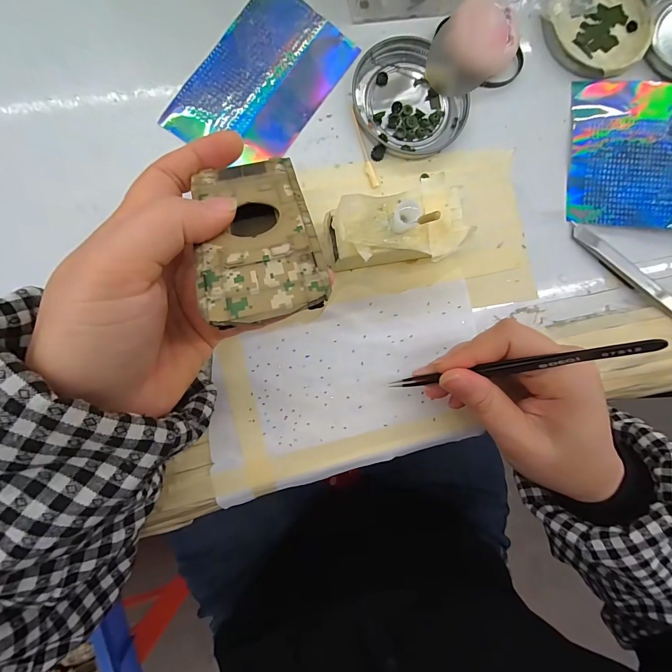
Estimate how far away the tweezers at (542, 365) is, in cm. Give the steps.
Opposite edges: (388, 385), (667, 345)
Actual size parallel to the image plane ≈ 15.0 cm
Apparent size = √((667 - 388)² + (385 - 345)²) = 282 px
Focal length ≈ 340 px
Distance from the camera = focal length · actual size / apparent size = 340 · 15.0 / 282 = 18.1 cm
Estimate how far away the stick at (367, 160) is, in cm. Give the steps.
Opposite edges: (352, 112), (379, 187)
Actual size parallel to the image plane ≈ 5.4 cm
Apparent size = √((379 - 352)² + (187 - 112)²) = 80 px
Distance from the camera = focal length · actual size / apparent size = 340 · 5.4 / 80 = 23.0 cm
